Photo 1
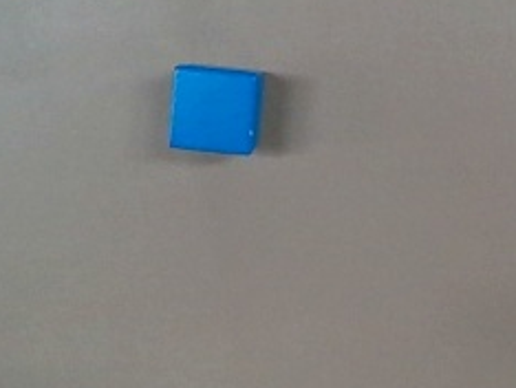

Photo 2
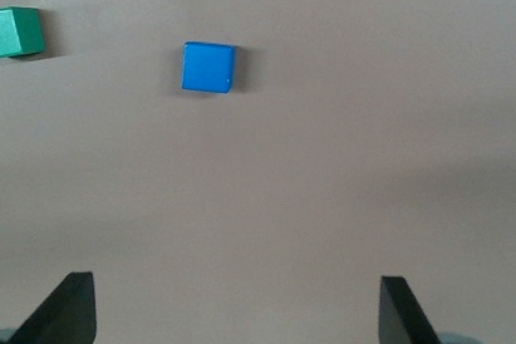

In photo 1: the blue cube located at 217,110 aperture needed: 5.4 cm.
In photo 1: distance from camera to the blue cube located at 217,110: 51.1 cm.
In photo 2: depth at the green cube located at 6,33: 50.4 cm.
